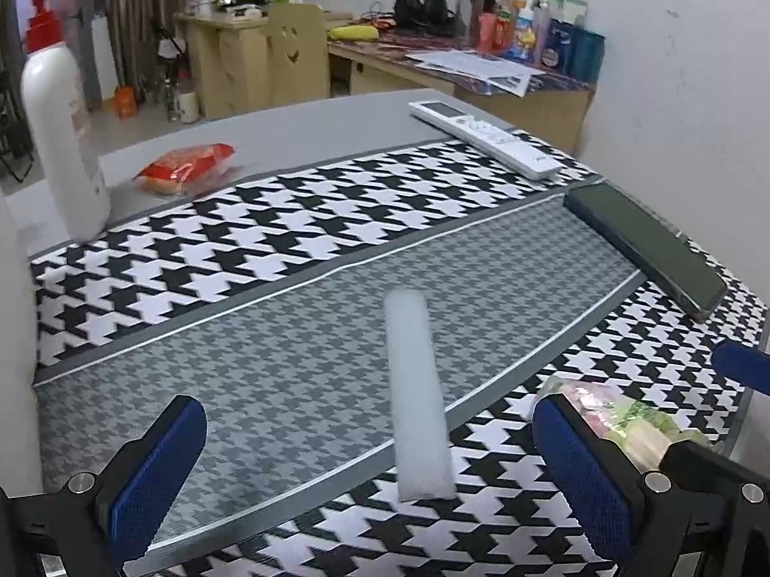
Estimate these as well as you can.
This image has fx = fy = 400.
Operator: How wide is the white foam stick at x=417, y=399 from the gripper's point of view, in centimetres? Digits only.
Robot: 2.2
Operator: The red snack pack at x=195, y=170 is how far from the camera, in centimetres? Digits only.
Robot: 26.5
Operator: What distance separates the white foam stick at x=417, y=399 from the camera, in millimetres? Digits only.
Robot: 156
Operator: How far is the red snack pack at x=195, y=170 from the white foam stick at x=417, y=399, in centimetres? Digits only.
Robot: 22.5
